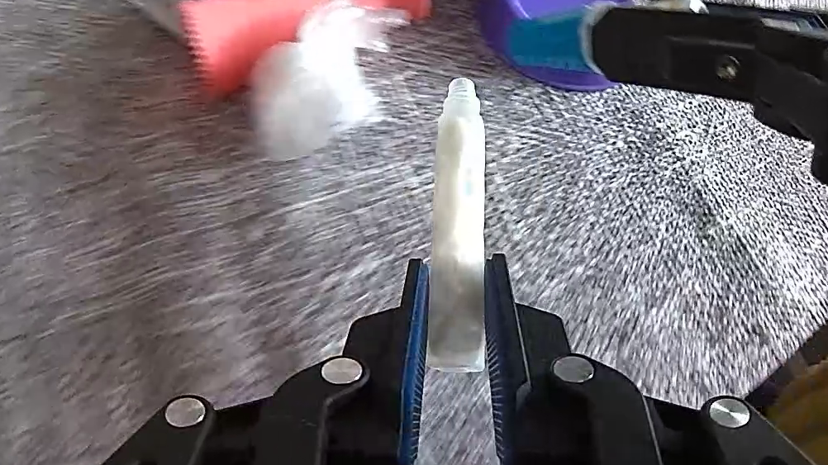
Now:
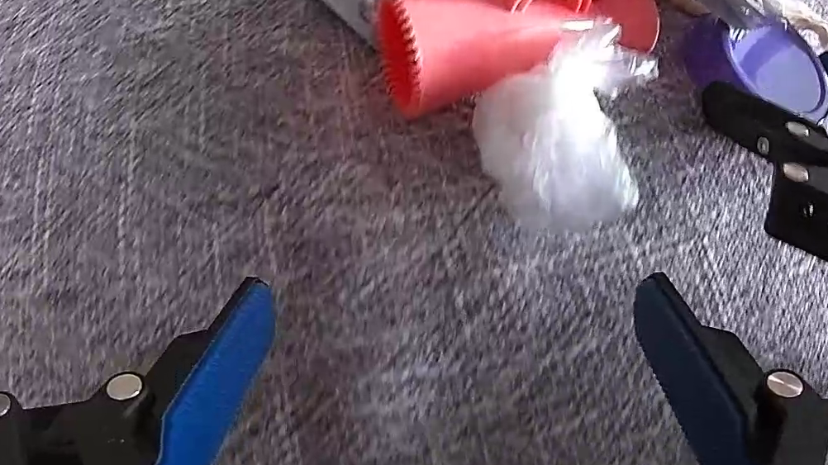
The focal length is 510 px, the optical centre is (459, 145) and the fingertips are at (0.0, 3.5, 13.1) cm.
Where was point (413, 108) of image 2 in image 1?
[213, 89]
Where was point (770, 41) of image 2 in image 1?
out of view
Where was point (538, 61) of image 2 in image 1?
[300, 32]
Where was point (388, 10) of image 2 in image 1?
[188, 16]
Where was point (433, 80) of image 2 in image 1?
[219, 63]
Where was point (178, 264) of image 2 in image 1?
[54, 238]
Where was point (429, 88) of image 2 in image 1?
[218, 70]
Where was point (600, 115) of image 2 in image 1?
[354, 68]
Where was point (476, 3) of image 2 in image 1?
out of view
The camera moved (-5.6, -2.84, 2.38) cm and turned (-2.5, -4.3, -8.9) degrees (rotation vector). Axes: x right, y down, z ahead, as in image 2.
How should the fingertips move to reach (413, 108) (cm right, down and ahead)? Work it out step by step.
Match in image 1: (213, 89)
Lens distortion: too large to triangulate
Depth by eye ~ 14.1 cm
Right of the camera = (x - centre x) * depth / focal length = (413 - 459) * 14.1 / 510 = -1.3 cm
Down from the camera = (y - centre y) * depth / focal length = (108 - 145) * 14.1 / 510 = -1.0 cm
Offset = (right, down, depth) - fingertips = (-1.3, -1.0, 14.1) - (0.0, 3.5, 13.1) = (-1.3, -4.5, 1.0) cm
Between the fingers? no
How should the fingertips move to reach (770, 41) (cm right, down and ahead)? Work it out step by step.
Match in image 1: out of view, so can't triangulate
Depth by eye ~ 17.9 cm
Right of the camera ~ 12.9 cm
Down from the camera ~ -4.3 cm
Offset = (right, down, depth) - fingertips = (12.9, -4.3, 17.9) - (0.0, 3.5, 13.1) = (12.9, -7.8, 4.8) cm
Between the fingers? no
